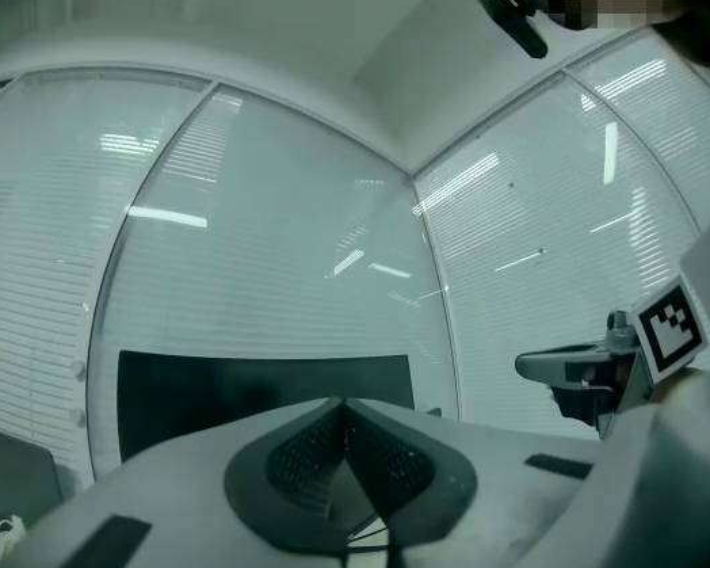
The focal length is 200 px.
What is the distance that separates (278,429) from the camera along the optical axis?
6.8 centimetres

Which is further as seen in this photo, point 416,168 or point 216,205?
point 416,168

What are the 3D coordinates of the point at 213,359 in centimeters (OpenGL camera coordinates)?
(-18.2, -9.6, -21.8)

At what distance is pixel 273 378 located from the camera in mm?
269

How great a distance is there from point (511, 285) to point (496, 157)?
686mm

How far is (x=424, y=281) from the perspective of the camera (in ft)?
3.217

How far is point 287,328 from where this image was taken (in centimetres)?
50.5

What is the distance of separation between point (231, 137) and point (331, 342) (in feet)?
2.644

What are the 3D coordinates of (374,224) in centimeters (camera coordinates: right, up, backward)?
(8.7, 26.4, -89.1)

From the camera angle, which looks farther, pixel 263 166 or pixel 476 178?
pixel 476 178

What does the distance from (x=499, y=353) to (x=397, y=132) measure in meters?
1.788

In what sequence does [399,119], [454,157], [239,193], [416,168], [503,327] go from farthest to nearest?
[399,119], [416,168], [454,157], [503,327], [239,193]

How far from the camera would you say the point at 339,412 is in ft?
0.312

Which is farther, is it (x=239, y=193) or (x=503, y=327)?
(x=503, y=327)

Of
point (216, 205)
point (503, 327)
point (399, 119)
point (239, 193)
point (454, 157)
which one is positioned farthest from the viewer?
point (399, 119)

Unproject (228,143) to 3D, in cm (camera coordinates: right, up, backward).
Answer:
(-43.9, 51.1, -58.0)

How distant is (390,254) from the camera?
0.885 m

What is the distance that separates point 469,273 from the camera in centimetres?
96.0

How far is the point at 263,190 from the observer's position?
604 mm

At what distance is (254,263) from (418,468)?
0.552 m

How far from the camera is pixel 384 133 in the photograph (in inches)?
54.80

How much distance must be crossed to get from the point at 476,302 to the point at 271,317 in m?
0.895

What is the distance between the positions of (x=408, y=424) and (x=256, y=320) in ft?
1.544
